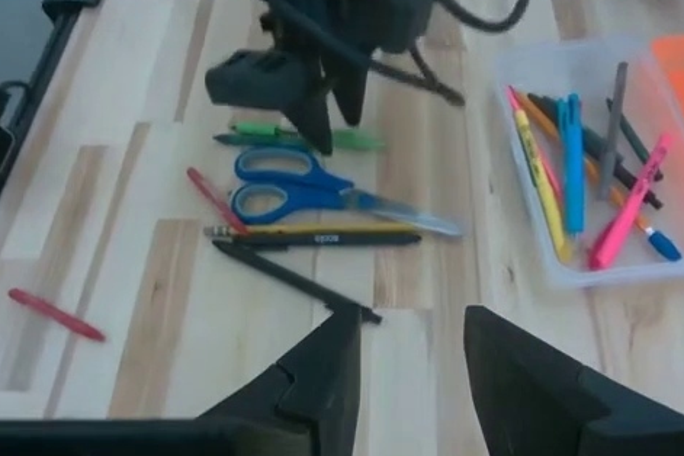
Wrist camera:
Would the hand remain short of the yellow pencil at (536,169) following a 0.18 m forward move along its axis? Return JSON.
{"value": true}

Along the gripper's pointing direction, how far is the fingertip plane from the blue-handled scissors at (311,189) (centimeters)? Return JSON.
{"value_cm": 27.8}

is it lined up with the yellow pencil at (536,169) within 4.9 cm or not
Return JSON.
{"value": false}

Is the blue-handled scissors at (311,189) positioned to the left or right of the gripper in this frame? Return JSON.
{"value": "left"}

